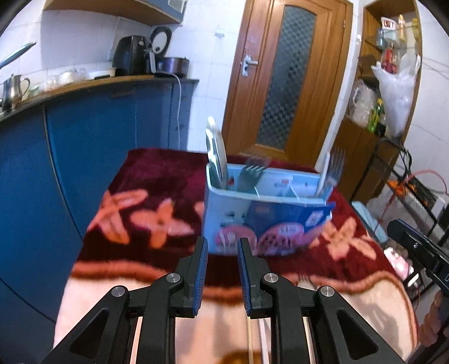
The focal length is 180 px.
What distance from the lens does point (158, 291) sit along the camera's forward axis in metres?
0.066

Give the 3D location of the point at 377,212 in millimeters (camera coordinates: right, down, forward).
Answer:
(544, 96, 480)

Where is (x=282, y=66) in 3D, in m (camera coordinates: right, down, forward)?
(0.435, -0.886, 1.145)

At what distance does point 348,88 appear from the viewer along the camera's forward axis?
1066 millimetres

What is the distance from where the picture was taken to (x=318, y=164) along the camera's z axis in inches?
57.56

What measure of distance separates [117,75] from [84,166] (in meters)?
0.657

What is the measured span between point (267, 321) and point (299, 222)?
0.420 ft

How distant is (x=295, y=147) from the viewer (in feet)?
4.750

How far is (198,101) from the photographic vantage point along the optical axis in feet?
4.663

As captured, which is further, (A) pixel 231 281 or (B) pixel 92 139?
(B) pixel 92 139

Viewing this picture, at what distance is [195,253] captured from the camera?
0.099 metres

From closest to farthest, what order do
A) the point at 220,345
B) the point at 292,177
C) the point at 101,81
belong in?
the point at 220,345 → the point at 292,177 → the point at 101,81

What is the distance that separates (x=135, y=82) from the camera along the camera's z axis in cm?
66.0

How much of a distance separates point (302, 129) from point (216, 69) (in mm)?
839

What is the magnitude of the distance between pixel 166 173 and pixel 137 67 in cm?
87.9

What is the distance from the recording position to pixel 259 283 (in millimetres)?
72

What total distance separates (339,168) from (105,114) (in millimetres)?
735

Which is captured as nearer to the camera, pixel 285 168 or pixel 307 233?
pixel 307 233

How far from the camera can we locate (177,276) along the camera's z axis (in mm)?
77

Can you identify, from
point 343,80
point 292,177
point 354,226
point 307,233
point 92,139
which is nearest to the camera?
point 307,233

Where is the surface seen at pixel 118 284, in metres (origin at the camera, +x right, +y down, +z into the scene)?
(-0.129, 0.121, 0.169)

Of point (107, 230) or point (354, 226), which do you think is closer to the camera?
point (107, 230)

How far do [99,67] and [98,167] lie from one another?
81.3cm
